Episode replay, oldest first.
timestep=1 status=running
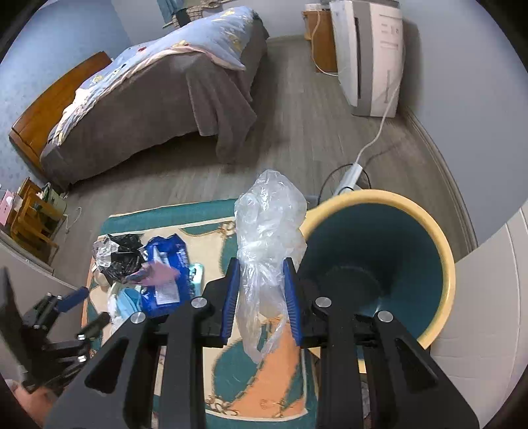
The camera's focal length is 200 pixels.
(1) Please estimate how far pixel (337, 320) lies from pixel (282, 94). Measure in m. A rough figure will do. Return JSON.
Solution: {"result_m": 1.24}
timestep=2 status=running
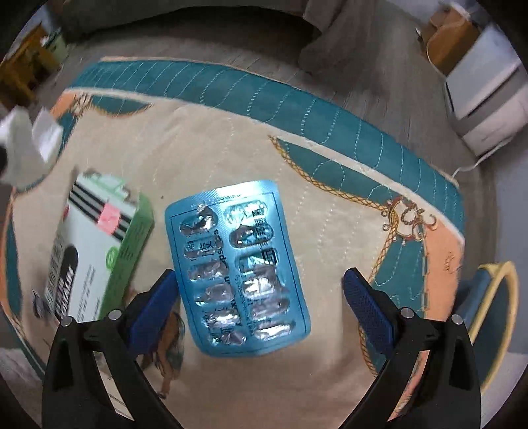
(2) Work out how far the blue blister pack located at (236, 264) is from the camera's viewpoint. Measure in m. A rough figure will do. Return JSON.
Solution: {"result_m": 0.10}
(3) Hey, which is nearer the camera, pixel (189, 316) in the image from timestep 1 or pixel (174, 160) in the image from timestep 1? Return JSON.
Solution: {"result": "pixel (189, 316) in the image from timestep 1"}
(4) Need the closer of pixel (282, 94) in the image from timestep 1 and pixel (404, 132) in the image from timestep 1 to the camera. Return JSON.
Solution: {"result": "pixel (404, 132) in the image from timestep 1"}
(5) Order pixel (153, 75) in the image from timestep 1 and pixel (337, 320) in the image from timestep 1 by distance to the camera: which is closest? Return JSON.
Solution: {"result": "pixel (337, 320) in the image from timestep 1"}
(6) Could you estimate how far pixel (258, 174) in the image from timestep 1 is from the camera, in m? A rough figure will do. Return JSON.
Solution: {"result_m": 0.73}
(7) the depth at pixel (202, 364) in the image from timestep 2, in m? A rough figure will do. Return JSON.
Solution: {"result_m": 0.10}
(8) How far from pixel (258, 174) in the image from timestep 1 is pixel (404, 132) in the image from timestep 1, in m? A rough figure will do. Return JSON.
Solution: {"result_m": 0.69}
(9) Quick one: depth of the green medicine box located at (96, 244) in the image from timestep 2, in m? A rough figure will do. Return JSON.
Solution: {"result_m": 0.09}
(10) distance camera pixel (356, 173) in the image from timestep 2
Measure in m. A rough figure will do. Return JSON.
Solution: {"result_m": 0.12}
